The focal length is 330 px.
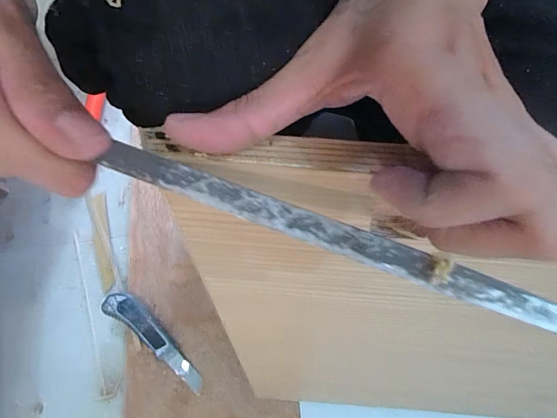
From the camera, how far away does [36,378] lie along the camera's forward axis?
48.2cm

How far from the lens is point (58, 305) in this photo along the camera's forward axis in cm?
51.9

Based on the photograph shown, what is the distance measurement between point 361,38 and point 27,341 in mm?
600

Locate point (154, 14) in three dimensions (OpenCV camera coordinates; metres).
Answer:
(-0.041, -0.065, 0.115)

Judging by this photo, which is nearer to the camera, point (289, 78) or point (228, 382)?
point (289, 78)

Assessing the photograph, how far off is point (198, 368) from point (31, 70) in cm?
41.5

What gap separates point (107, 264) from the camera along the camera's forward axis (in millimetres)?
529

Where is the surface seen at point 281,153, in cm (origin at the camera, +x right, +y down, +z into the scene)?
(0.2, -2.1, 12.4)

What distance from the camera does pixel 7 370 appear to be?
0.490 meters

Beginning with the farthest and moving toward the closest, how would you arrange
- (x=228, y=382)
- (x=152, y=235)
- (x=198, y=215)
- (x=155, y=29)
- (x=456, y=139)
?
(x=152, y=235)
(x=228, y=382)
(x=198, y=215)
(x=155, y=29)
(x=456, y=139)

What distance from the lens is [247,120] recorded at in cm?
11.5

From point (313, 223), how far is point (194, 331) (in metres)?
0.411

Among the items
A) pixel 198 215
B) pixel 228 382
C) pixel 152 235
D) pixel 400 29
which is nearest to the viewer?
pixel 400 29

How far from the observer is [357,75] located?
10.0 centimetres

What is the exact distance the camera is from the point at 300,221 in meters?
0.107

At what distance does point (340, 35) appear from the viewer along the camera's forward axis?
114 millimetres

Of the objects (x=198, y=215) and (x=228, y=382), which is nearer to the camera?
(x=198, y=215)

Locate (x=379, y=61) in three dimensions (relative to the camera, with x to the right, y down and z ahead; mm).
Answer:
(29, -43, 92)

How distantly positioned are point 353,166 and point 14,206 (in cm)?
65.1

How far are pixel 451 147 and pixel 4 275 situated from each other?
2.173 ft

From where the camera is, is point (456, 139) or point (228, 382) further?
point (228, 382)

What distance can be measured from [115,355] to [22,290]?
0.604ft

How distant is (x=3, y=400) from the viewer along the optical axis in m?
0.474
